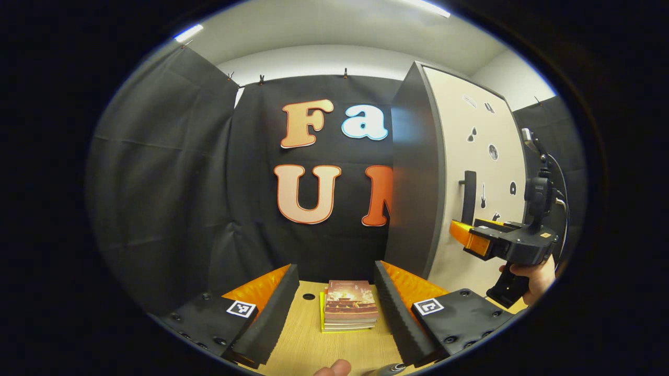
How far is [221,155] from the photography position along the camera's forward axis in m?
0.688

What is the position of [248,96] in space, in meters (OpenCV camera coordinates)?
(-0.547, -0.650, 0.766)

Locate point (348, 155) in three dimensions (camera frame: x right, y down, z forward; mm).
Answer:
(50, -193, 792)

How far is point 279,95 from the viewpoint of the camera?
31.32 inches

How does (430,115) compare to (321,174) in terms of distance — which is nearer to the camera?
(430,115)

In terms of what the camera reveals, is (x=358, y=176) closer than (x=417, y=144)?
No

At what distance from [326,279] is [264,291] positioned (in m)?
0.848

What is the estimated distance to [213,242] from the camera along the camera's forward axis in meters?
0.605

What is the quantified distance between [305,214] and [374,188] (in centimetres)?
35.6

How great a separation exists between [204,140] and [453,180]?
92.6 cm

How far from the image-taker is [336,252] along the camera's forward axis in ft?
2.588

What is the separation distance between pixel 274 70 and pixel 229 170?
80.3 cm

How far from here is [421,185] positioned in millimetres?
382

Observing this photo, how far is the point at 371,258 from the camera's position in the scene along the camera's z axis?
0.774 metres

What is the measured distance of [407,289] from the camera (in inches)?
3.53

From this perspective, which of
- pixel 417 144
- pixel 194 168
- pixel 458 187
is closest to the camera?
pixel 458 187

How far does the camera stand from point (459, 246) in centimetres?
27.8

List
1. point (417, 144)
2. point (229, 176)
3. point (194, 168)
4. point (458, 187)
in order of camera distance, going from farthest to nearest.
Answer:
point (229, 176) → point (194, 168) → point (417, 144) → point (458, 187)

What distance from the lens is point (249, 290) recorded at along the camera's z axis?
8.6cm

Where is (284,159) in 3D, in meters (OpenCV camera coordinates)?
(-0.268, -0.178, 0.802)

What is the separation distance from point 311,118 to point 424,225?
772 mm

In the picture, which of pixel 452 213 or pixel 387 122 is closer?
pixel 452 213

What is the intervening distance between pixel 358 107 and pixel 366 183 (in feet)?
1.571
